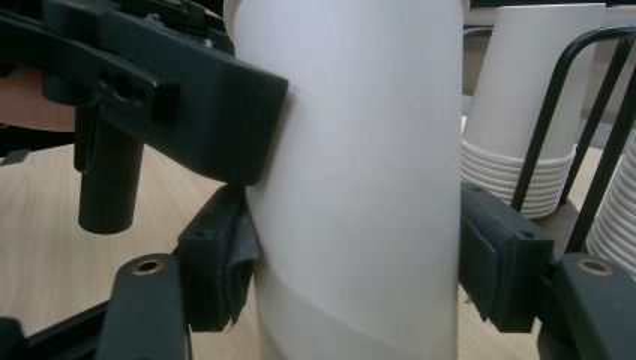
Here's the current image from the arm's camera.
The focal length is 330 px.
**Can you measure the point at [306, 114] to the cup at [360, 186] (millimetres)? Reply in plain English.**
Approximately 18 millimetres.

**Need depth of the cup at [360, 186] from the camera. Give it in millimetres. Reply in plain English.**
Around 64 millimetres.

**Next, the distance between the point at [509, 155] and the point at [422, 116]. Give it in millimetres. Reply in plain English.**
Roughly 178 millimetres.

